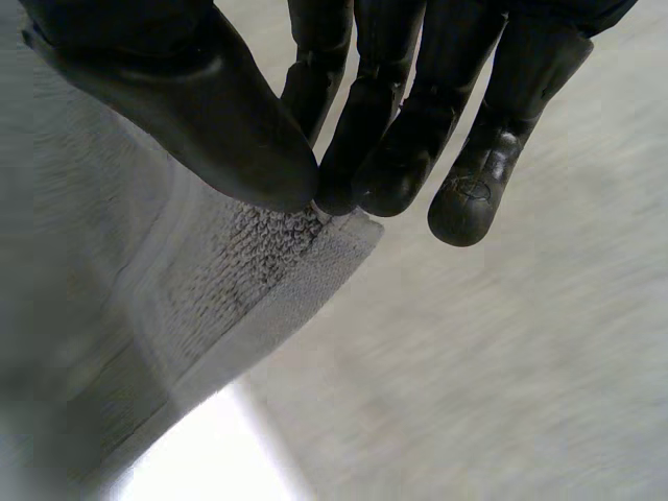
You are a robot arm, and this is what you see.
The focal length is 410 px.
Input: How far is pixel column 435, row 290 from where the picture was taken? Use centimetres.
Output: 55.5
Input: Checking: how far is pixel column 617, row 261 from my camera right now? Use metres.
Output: 0.523
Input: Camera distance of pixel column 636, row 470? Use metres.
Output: 0.510
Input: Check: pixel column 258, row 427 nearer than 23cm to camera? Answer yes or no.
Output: No
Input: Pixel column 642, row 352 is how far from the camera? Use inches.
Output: 20.3
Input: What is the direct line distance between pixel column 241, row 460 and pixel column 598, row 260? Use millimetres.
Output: 512
